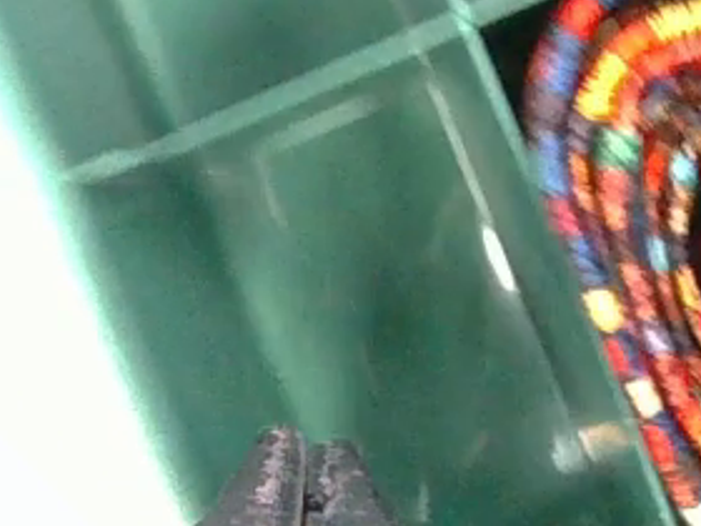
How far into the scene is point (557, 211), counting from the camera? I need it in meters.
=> 0.157 m
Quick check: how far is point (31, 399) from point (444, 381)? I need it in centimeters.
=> 8.8 cm
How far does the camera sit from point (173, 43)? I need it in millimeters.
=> 222 mm
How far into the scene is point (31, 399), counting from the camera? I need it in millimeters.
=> 229 mm
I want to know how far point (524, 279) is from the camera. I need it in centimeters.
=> 22.1 cm
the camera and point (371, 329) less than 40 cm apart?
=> Yep
